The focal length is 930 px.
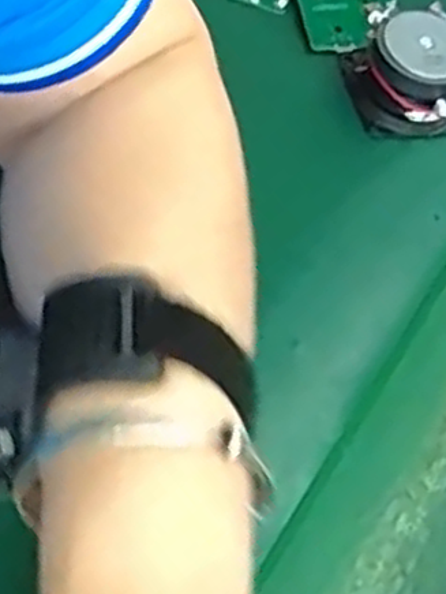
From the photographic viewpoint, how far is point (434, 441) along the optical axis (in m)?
0.37

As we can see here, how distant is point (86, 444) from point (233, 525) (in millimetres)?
40

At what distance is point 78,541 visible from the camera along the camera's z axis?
0.21m

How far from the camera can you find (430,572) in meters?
0.34

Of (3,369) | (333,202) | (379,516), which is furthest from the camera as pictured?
(333,202)

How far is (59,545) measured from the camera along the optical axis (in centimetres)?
21.1

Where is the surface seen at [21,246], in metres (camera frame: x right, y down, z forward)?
(-0.065, -0.016, 0.298)

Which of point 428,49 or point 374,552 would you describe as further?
point 428,49

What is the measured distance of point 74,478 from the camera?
0.22 m

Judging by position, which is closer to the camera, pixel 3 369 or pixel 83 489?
pixel 83 489

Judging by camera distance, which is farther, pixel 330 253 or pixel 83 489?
pixel 330 253

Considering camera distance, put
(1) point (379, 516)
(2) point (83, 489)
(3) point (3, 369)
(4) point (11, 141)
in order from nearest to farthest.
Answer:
(2) point (83, 489), (3) point (3, 369), (4) point (11, 141), (1) point (379, 516)

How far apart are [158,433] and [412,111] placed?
248mm

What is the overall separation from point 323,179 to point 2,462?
0.21 metres

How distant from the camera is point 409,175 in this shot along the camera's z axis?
0.42 metres

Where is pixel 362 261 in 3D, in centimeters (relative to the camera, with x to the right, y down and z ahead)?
(5.7, -1.5, 38.7)

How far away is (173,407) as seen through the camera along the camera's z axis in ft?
0.75

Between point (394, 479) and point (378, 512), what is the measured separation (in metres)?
0.01

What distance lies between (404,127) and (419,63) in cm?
3.2

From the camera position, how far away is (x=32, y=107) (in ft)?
1.01

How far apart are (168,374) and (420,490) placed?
6.35 inches

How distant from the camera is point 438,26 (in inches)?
16.52

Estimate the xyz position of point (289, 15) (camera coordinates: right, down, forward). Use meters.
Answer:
(0.033, -0.137, 0.452)
